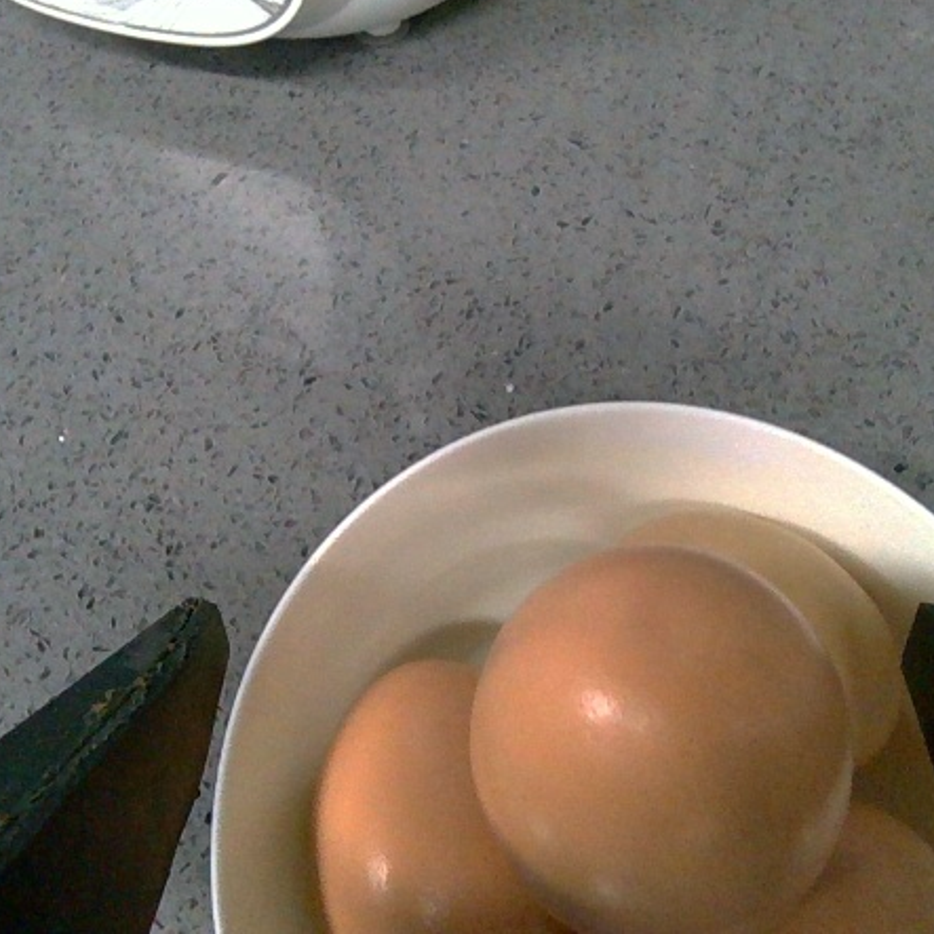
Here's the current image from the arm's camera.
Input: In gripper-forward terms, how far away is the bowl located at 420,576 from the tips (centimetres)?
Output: 3.7 centimetres
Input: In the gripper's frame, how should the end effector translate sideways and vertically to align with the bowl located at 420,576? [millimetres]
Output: Left by 18 millimetres; down by 23 millimetres
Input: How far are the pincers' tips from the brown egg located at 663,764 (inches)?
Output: 1.0 inches
